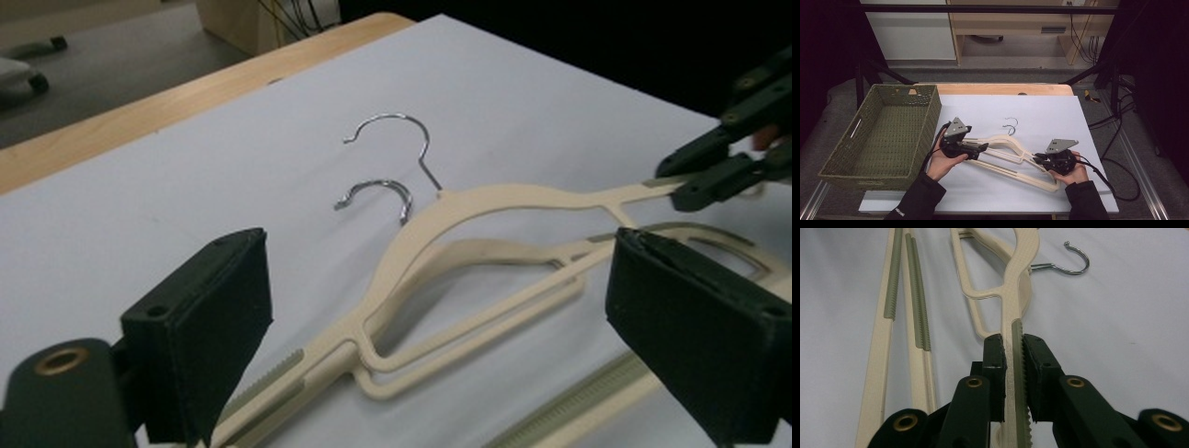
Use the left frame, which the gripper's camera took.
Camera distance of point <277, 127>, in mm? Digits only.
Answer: 358
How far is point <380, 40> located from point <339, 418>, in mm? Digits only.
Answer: 428
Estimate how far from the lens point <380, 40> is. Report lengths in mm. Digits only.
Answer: 486
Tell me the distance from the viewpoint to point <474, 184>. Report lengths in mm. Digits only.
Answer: 322
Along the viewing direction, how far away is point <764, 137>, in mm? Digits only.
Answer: 243
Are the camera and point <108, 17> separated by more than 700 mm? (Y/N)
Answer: Y
